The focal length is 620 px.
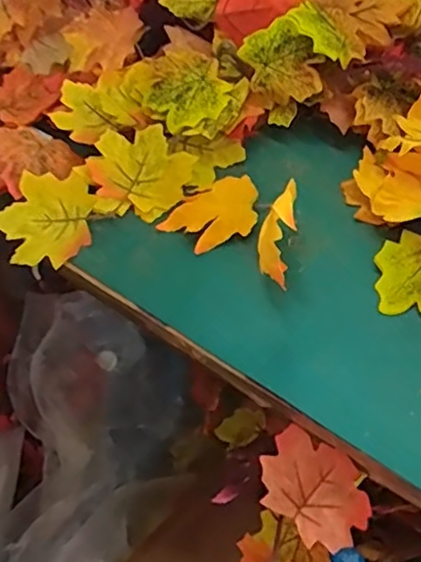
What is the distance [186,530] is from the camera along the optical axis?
649mm

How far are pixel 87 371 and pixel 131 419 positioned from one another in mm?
98

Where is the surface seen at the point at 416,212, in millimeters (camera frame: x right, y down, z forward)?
(167, -56, 486)

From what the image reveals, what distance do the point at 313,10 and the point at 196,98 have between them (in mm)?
136

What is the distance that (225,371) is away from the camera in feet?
1.590

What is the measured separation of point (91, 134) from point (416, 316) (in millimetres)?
358

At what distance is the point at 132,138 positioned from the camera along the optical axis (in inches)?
23.16

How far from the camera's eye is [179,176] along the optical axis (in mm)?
570

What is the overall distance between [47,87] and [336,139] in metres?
0.318

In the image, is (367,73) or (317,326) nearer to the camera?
(317,326)

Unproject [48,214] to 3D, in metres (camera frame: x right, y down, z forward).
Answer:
(-0.142, -0.060, 0.567)

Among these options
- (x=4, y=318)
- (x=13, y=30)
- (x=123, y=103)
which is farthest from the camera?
(x=4, y=318)

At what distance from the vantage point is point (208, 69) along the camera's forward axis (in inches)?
23.07

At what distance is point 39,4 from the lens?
684 millimetres

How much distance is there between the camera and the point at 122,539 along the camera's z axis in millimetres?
771

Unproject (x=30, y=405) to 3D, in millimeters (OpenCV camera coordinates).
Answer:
(-260, 180, 957)

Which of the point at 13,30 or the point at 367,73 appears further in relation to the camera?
the point at 13,30

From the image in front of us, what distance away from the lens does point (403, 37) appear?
0.594m

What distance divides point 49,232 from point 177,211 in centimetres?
11.5

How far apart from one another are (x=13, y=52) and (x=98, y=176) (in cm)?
22.6

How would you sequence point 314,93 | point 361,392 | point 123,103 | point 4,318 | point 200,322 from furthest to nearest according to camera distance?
point 4,318 → point 123,103 → point 314,93 → point 200,322 → point 361,392

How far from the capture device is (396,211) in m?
0.494
